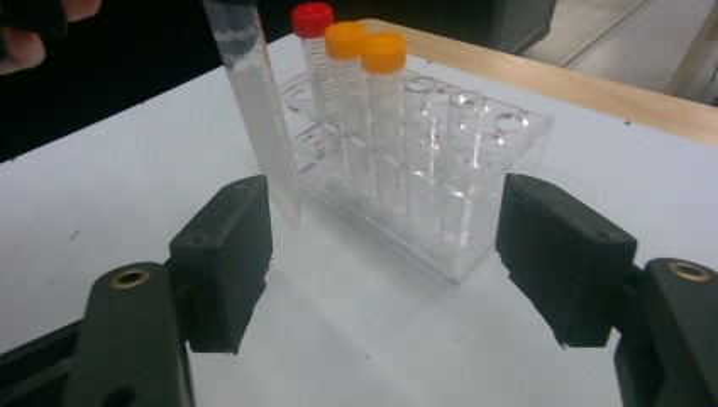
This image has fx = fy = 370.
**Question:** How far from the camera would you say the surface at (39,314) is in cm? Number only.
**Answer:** 22

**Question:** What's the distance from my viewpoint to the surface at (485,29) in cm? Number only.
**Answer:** 135

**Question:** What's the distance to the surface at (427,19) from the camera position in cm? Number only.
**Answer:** 134

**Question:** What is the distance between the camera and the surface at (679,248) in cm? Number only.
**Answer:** 22

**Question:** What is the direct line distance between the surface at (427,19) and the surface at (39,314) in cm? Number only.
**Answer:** 141

